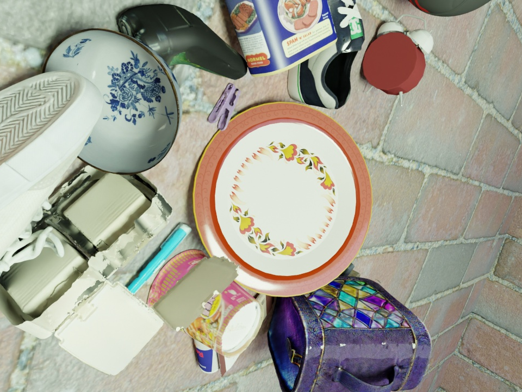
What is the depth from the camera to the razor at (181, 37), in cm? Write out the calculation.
Edge pixels: (132, 6), (239, 78)
Physical size across the view ≈ 12.0 cm
Size in the image = √((239 - 132)² + (78 - 6)²) = 129 px
Focal length ≈ 500 px
Depth = focal length × physical size / size in the image = 500 × 12.0 / 129 = 46.5 cm
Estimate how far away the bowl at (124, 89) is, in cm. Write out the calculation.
Edge pixels: (113, 31), (114, 173)
Physical size across the view ≈ 11.4 cm
Size in the image = √((114 - 113)² + (173 - 31)²) = 142 px
Depth = focal length × physical size / size in the image = 500 × 11.4 / 142 = 40.1 cm
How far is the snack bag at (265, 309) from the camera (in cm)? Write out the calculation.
Edge pixels: (270, 297), (220, 375)
Physical size across the view ≈ 13.7 cm
Size in the image = √((270 - 220)² + (375 - 297)²) = 93 px
Depth = focal length × physical size / size in the image = 500 × 13.7 / 93 = 73.7 cm
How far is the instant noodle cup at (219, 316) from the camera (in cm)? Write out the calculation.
Edge pixels: (162, 267), (255, 336)
Physical size across the view ≈ 13.6 cm
Size in the image = √((255 - 162)² + (336 - 267)²) = 116 px
Depth = focal length × physical size / size in the image = 500 × 13.6 / 116 = 58.6 cm
